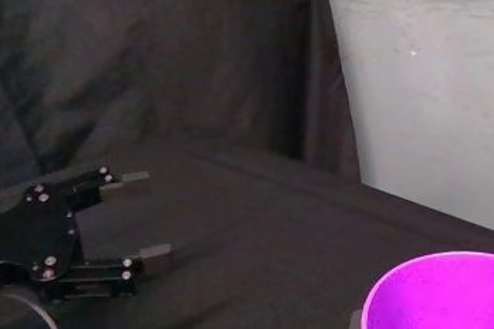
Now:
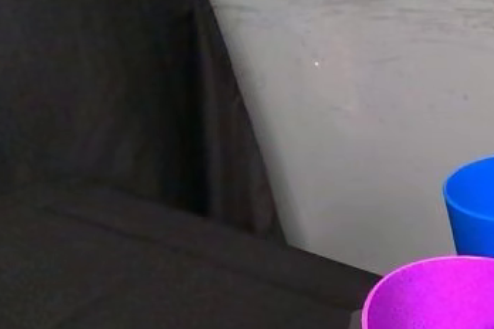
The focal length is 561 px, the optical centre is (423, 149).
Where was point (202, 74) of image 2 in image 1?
[312, 54]
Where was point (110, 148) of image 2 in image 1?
[234, 109]
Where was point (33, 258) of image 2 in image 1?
[185, 186]
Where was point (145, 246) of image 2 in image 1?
[274, 185]
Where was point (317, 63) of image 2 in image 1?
[414, 52]
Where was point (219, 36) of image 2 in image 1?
[330, 22]
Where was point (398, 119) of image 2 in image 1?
[482, 107]
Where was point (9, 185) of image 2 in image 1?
[156, 130]
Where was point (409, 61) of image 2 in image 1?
out of view
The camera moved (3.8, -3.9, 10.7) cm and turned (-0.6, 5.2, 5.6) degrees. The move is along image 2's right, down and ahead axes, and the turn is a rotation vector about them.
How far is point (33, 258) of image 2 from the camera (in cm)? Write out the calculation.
Same point in image 1: (185, 186)
Lens distortion: too large to triangulate
Estimated depth: about 54.5 cm
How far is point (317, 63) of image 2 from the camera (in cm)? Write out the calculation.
Same point in image 1: (414, 52)
Lens distortion: small
Without the rotation = (414, 52) rotated by (0.6, -5.2, -5.6) degrees = (353, 49)
Shift in x = 353 - 317 = 36 px
Pixels from centre = 353 - 423 = -70 px
Depth = (focal length * move right - pixels from centre * move ahead) / shift = (561 * 3.8 - (-70) * 10.7) / 36 = (2131.8 - (-749)) / 36 = 2880.8 / 36 = 80.0 cm
